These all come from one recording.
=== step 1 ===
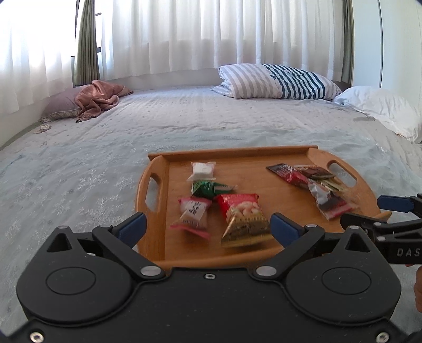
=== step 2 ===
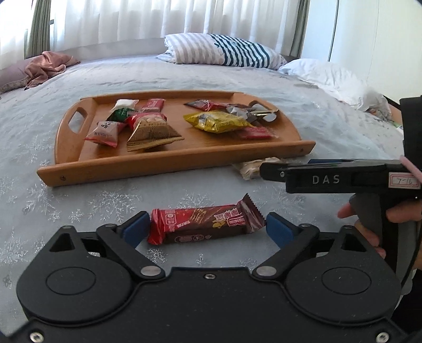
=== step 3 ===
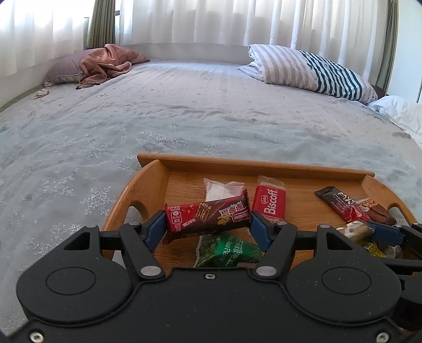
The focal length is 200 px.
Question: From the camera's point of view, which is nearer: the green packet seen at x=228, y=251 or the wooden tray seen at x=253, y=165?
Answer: green packet

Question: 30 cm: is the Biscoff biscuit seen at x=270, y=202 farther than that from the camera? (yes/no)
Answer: no

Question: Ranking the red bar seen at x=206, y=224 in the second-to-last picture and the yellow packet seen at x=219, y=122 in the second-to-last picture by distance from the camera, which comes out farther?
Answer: yellow packet

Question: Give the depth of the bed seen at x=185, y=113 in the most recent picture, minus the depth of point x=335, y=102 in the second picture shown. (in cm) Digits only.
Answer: -34.0

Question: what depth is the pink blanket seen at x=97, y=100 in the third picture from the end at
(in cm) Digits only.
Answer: 86.1

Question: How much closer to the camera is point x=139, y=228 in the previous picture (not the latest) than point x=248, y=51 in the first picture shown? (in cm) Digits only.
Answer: 125.6

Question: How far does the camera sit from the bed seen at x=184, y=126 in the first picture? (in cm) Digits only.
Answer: 59.6

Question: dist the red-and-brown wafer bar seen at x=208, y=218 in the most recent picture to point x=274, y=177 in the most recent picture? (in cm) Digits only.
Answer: 13.5

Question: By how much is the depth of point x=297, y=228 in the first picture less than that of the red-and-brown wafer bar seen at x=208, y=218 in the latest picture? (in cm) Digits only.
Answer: 4.2

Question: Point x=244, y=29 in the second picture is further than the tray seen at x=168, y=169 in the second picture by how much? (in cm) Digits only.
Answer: 120.7

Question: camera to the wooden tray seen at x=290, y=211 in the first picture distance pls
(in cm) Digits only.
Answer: 25.8

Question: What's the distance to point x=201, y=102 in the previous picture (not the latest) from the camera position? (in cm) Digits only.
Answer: 37.2

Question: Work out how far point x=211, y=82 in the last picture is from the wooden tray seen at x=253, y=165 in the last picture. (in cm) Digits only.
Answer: 57.5

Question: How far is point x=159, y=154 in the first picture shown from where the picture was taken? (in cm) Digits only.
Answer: 37.3

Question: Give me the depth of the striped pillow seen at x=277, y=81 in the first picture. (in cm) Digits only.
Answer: 108.7

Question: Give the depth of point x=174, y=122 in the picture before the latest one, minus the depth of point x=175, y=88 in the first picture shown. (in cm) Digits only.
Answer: -109.8

